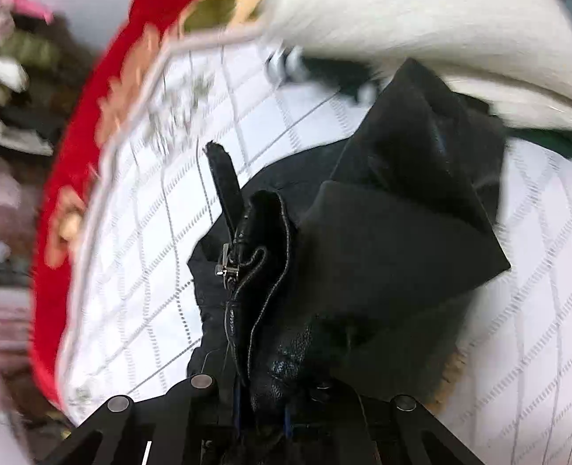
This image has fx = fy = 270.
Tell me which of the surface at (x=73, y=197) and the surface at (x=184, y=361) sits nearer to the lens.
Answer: the surface at (x=184, y=361)
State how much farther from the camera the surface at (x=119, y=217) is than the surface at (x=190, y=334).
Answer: about 64 mm
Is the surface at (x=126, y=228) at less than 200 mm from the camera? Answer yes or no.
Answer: no
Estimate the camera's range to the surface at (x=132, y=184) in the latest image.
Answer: about 341 mm
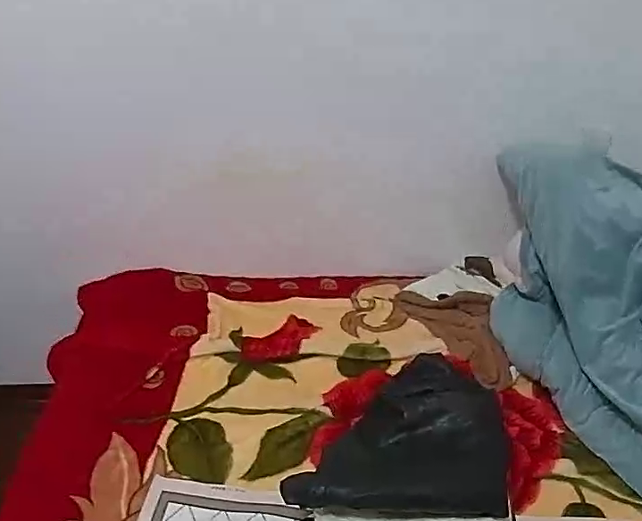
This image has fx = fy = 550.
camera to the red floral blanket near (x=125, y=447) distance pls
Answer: about 831 mm
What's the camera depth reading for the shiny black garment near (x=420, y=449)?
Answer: about 640 mm
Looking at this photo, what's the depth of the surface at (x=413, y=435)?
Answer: about 653 mm
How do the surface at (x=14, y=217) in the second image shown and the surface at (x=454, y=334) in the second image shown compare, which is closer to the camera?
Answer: the surface at (x=454, y=334) in the second image shown
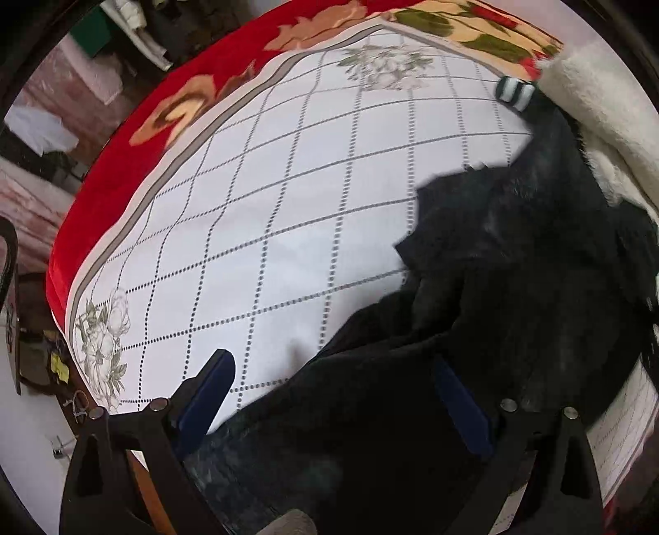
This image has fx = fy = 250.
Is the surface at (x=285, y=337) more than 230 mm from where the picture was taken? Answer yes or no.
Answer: no
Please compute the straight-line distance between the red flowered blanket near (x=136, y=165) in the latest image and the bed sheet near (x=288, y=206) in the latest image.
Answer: about 261 mm
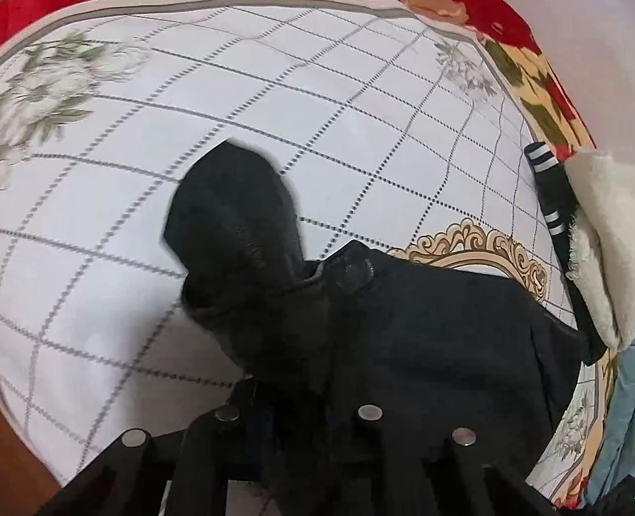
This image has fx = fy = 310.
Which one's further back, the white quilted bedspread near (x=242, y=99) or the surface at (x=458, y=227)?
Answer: the surface at (x=458, y=227)
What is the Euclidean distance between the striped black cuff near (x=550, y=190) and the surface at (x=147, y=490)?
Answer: about 515 mm
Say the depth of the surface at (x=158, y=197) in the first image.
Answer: about 321 mm
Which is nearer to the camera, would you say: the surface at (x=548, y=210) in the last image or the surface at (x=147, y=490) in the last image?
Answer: the surface at (x=147, y=490) in the last image
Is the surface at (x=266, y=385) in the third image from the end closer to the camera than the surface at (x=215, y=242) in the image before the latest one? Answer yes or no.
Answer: no
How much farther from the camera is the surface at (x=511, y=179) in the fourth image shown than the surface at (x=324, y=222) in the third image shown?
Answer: 135 mm
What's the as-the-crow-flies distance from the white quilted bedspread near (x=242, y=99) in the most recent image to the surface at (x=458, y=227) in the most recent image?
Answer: about 214 mm
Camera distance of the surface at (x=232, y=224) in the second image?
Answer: about 1224 mm
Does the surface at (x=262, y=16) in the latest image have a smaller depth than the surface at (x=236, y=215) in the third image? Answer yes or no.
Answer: no
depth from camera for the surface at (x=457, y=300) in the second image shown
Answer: about 1125 mm
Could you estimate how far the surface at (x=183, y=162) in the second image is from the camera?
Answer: about 1150 mm
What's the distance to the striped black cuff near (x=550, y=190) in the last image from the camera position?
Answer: about 349 mm
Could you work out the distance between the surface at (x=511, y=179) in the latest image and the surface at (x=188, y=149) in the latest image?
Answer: about 370 mm
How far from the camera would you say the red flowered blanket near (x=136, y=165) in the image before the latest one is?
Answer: about 250 mm
